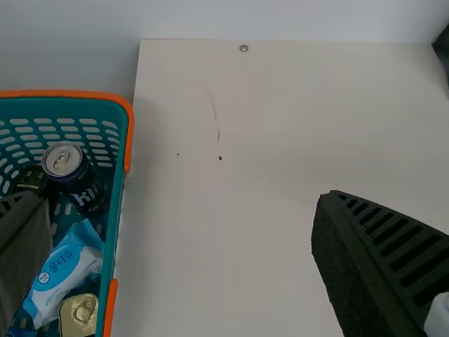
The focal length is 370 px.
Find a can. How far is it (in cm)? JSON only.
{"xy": [66, 165], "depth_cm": 48.4}
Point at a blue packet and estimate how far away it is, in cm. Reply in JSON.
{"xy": [72, 266], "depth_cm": 51.7}
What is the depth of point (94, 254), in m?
0.54
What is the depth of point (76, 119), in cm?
53.3
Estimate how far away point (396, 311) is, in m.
0.07
